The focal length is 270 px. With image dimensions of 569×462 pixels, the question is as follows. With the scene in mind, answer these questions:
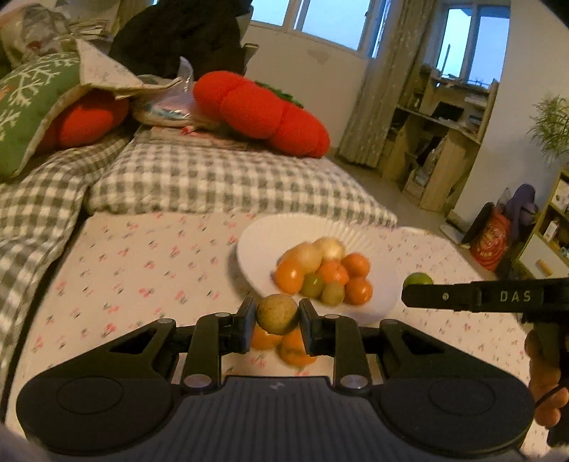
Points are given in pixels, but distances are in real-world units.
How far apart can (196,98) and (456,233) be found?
1.840 meters

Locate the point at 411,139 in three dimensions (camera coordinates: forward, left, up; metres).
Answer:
(2.089, -1.251, 0.965)

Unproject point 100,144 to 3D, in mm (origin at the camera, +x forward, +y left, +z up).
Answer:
(449, 378, 214)

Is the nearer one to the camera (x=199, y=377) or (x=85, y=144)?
(x=199, y=377)

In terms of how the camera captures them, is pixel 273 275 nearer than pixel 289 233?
Yes

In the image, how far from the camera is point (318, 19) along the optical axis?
66.92 inches

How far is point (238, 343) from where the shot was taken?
4.01 inches

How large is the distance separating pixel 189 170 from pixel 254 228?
16.0cm

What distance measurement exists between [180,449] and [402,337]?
7.9 cm

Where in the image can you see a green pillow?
(28, 95)

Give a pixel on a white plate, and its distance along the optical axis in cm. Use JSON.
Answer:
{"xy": [270, 231], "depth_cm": 36.1}

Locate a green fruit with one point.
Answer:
(418, 279)

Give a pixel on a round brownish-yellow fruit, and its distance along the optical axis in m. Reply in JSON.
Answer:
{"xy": [277, 313], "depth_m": 0.137}

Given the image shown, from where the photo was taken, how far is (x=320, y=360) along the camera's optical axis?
0.818ft

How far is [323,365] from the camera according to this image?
246 mm

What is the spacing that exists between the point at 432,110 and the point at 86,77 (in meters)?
2.677

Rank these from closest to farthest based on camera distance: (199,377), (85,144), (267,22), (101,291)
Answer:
(199,377) < (101,291) < (85,144) < (267,22)

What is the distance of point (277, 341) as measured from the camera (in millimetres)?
238

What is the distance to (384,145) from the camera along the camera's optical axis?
2212mm

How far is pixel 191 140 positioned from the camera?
0.499 metres

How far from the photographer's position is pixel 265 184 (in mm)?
449
